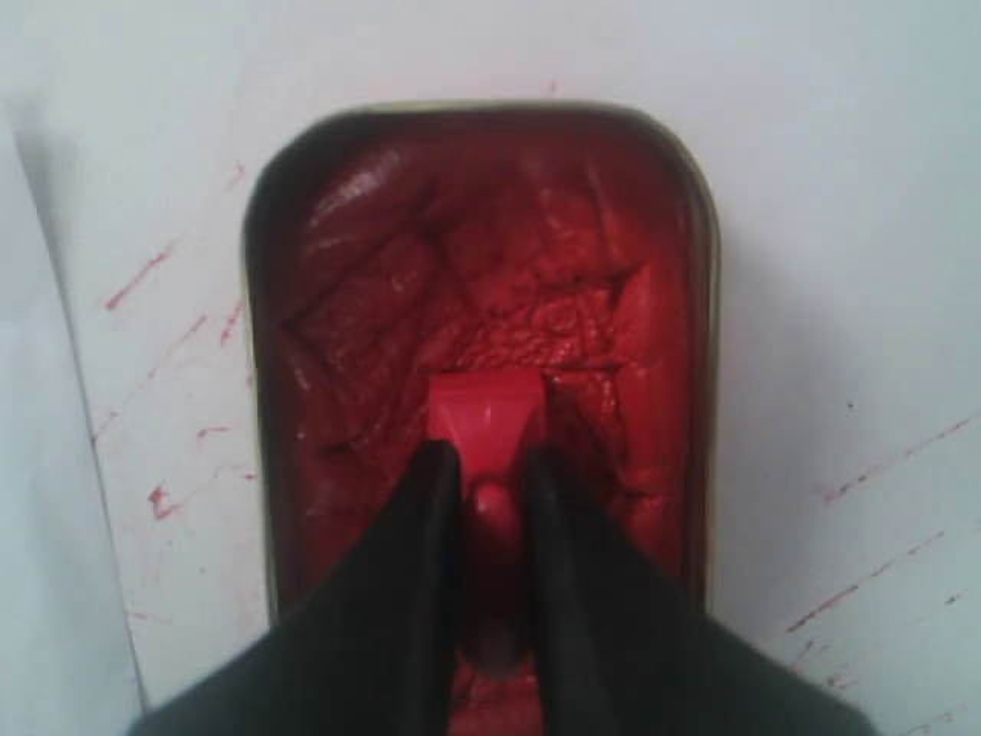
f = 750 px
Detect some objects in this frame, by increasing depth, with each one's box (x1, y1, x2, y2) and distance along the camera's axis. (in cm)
1. rectangular metal tin: [242, 101, 719, 621]; 13.0 cm
2. white paper sheet: [0, 110, 139, 736]; 16.1 cm

